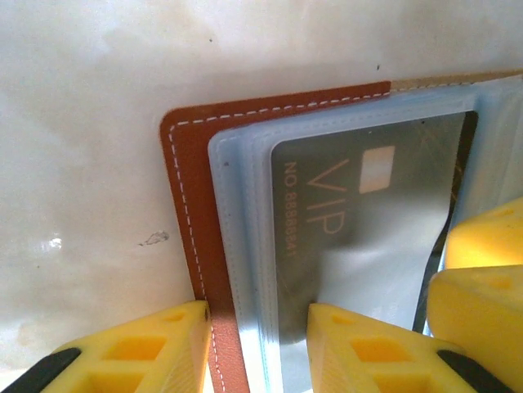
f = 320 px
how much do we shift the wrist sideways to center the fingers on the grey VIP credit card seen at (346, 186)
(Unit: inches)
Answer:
Right: 0.8 in.
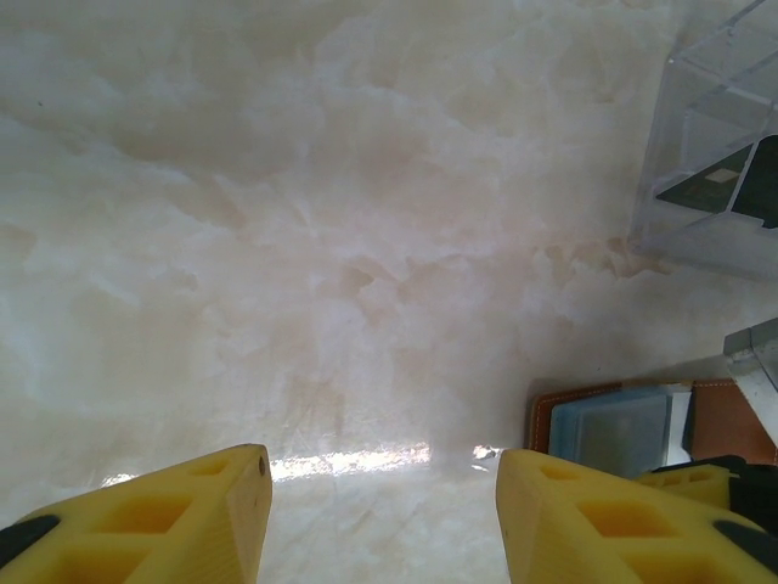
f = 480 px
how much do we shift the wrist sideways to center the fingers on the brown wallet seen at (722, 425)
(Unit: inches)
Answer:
Right: 7.3 in.
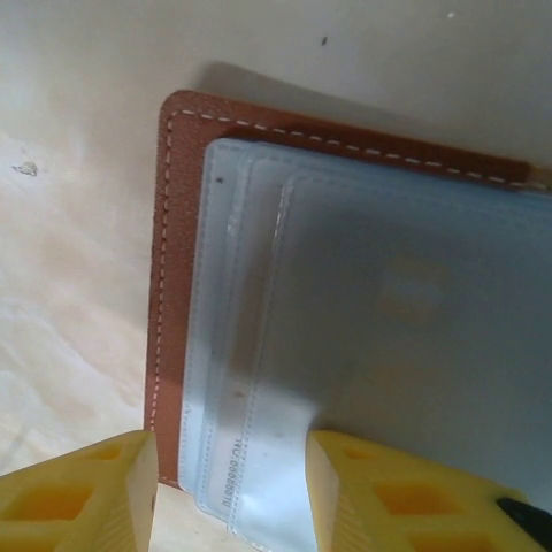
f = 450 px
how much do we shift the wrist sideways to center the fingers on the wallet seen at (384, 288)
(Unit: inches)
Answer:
Right: 0.9 in.
